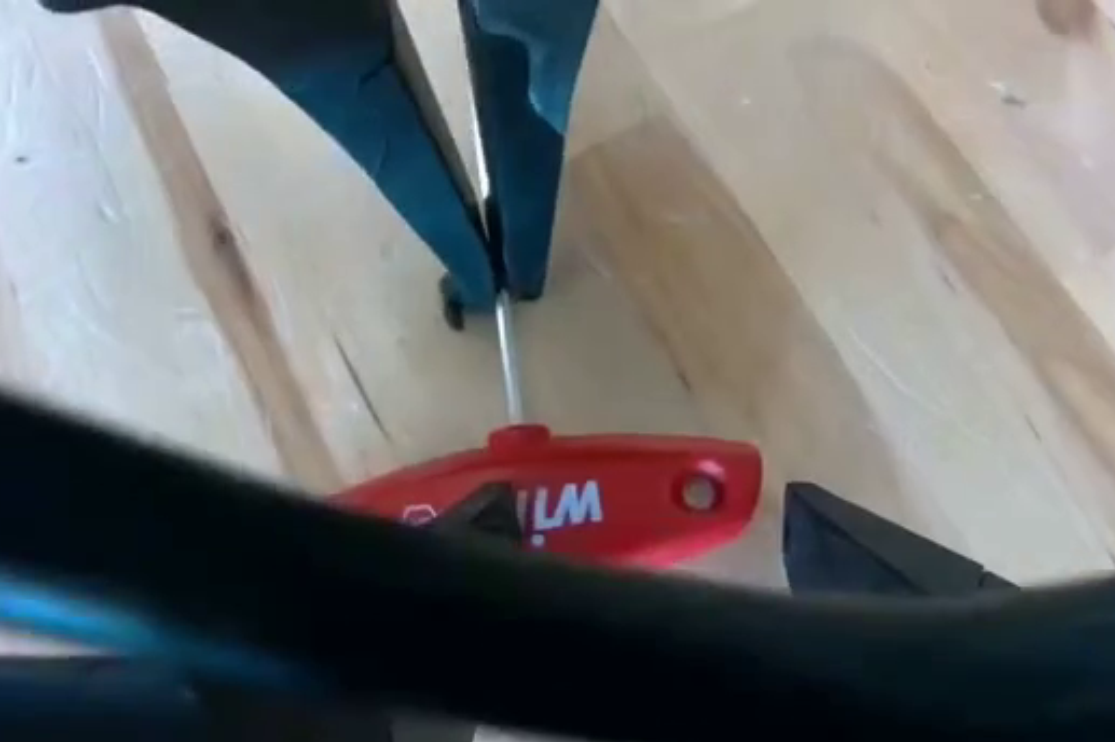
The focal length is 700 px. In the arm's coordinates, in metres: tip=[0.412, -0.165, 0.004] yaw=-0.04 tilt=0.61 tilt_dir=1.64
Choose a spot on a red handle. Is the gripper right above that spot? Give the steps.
Red handle: pixel (632, 499)
Going straight down, the gripper lands at: (655, 516)
Offset right in the image ≈ -0.003 m
Offset up in the image ≈ 0.003 m
Image right, in the arm's axes = (cos(yaw), sin(yaw)) = (cos(-0.04), sin(-0.04)) = (0.999, -0.040)
Image up, in the arm's axes = (-sin(yaw), cos(yaw)) = (0.040, 0.999)
Move = offset right · image right + offset up · image up = -0.003 · (0.999, -0.040) + 0.003 · (0.040, 0.999) = (-0.003, 0.003) m
New position = tip + move = (0.412, -0.165) + (-0.003, 0.003) = (0.409, -0.162) m
Length of the move = √((-0.003)² + 0.003²) = 0.004 m
Lined up (within 0.02 m)? 0.004 < 0.02, so yes
